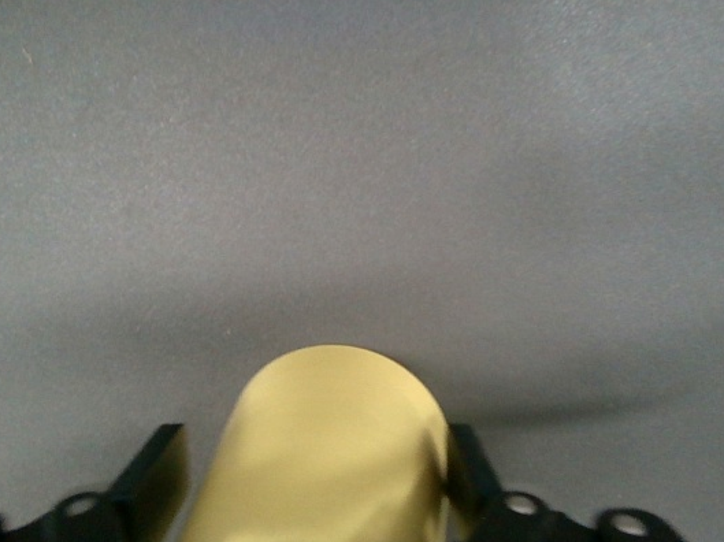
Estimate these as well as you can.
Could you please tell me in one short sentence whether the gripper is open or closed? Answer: The gripper is open, with its jaws apart.
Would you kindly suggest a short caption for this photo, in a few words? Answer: Yellow object between black gripper jaws
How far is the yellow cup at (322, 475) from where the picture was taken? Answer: roughly 11.9 cm
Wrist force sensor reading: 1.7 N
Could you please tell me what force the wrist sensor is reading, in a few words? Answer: 1.7 N
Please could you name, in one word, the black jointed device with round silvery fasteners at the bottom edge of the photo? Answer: Gripper
